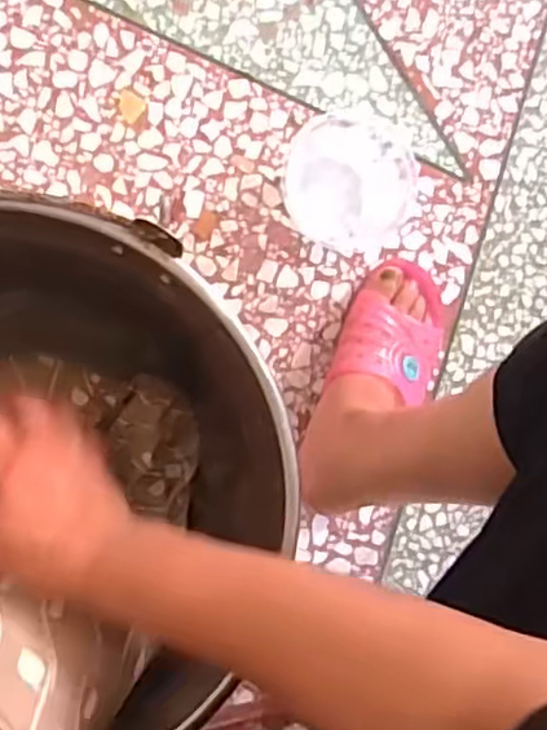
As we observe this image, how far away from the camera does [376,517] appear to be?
73.7 cm

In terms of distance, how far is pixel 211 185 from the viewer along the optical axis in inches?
27.60

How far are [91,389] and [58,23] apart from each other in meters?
0.335

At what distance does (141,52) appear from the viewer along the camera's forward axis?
0.687 m

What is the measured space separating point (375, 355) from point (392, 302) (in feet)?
0.191

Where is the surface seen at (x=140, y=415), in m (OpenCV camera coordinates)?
(-0.098, 0.037, 0.576)

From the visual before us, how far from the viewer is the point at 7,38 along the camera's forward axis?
0.666 metres

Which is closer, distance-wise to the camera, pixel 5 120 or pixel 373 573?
pixel 5 120

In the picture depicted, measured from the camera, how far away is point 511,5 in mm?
745

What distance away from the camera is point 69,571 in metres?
0.398

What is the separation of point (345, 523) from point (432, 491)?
192 mm

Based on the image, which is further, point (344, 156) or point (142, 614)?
point (344, 156)

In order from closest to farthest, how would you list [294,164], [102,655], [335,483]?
[102,655]
[335,483]
[294,164]

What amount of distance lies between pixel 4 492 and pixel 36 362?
0.166 m

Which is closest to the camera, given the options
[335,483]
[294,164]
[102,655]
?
[102,655]

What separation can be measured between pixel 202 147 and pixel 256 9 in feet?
0.441

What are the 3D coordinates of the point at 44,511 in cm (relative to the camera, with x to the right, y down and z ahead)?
(-12.0, 7.6, 40.9)

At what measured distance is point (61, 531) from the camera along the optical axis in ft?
1.331

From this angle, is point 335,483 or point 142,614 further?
point 335,483

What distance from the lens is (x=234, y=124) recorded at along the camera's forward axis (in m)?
0.704

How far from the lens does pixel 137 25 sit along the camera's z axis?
68.5cm

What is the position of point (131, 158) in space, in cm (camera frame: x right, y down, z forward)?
(-12.5, -18.2, 68.7)

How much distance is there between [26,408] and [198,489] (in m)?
0.196
